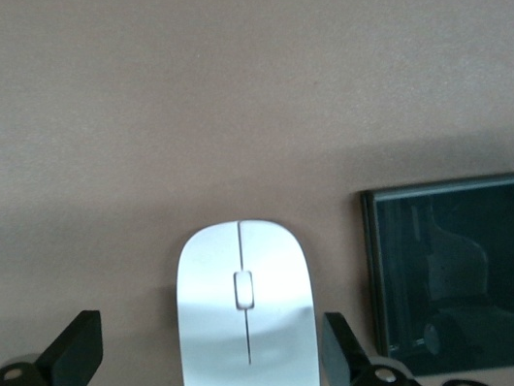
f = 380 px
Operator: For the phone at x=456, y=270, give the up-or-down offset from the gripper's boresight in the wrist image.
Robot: 1.2 in up.
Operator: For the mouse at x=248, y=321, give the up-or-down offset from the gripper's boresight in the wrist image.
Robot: 0.5 in up.
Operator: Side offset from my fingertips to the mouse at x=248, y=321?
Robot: From here, 0.6 in right.
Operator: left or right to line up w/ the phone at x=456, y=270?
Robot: Hmm, right.
